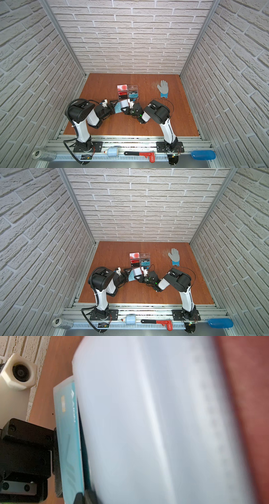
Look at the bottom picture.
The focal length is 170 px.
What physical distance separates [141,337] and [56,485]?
14.4 centimetres

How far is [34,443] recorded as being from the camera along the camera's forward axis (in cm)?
14.9

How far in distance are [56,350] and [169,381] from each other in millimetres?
355

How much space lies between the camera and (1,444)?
124 mm

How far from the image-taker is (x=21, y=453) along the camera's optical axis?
139mm

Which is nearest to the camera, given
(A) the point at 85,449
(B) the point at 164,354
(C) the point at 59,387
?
(B) the point at 164,354

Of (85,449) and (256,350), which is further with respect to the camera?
(85,449)

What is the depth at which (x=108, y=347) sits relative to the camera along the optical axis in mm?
60

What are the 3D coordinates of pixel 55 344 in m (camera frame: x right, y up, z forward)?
(-0.184, 0.166, 0.354)

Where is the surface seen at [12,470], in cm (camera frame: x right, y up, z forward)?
(-10.4, -4.2, 12.6)

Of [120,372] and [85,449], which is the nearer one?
[120,372]

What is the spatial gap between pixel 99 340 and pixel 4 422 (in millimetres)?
151

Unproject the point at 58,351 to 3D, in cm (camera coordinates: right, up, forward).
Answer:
(-15.6, 13.4, 31.6)

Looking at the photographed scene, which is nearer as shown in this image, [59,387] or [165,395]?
[165,395]

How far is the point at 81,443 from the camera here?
3.79 inches

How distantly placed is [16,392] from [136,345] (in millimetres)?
169

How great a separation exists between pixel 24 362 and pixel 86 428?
0.139 m

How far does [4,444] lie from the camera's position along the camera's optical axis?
0.416 feet

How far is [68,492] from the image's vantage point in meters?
0.117

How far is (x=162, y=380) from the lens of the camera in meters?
0.053

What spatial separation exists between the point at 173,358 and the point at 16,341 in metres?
0.567

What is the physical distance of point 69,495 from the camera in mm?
114

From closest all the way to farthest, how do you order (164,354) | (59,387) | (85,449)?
1. (164,354)
2. (85,449)
3. (59,387)
